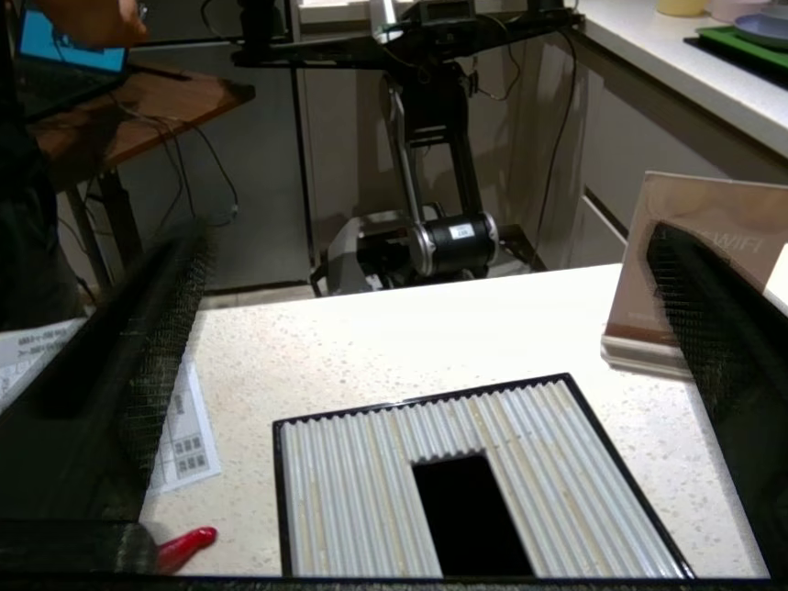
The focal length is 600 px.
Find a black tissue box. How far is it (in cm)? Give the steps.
Position in the image: (472, 482)
Edge pixels: (276, 476), (630, 476)
Apparent span = 630 − 276 = 354 px
Actual span ≈ 13.2 cm
Distance = focal length × actual span / apparent span = 600 × 13.2 / 354 = 22.4 cm
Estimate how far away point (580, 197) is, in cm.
155.2
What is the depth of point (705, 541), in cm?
35.2
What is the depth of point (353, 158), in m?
1.895
